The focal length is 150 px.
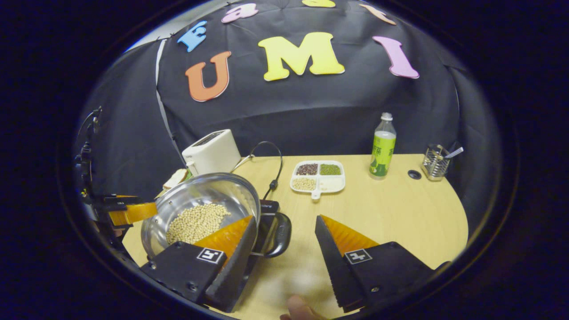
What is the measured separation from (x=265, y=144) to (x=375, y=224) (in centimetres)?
59.4

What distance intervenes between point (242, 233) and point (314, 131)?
0.59m

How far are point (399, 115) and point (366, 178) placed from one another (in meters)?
0.42

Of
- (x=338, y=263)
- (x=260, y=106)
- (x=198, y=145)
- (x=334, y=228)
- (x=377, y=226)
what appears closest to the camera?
(x=338, y=263)

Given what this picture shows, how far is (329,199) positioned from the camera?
338 millimetres

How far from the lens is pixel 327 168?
17.48 inches

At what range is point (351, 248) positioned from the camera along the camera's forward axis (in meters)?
0.08

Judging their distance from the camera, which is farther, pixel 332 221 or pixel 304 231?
pixel 304 231

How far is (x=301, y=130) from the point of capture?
2.082ft

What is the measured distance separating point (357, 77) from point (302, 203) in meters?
0.60

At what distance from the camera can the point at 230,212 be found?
234 millimetres

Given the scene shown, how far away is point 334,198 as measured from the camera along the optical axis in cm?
33.8

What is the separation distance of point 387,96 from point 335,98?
253mm

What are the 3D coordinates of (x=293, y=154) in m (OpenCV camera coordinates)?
(0.041, -0.055, 0.707)

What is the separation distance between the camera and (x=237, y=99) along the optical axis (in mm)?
600

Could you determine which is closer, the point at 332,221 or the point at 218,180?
the point at 332,221

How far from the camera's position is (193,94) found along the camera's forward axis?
56.1cm

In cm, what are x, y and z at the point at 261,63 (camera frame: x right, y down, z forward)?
(-11.2, -52.4, 49.6)

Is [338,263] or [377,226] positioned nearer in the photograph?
[338,263]

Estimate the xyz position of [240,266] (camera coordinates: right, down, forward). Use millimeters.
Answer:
(-33, 84, 73)

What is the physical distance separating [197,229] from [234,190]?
114mm

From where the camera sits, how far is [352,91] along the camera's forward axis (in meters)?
0.49

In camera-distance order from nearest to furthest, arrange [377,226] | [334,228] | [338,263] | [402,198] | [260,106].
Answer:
[338,263]
[334,228]
[377,226]
[402,198]
[260,106]
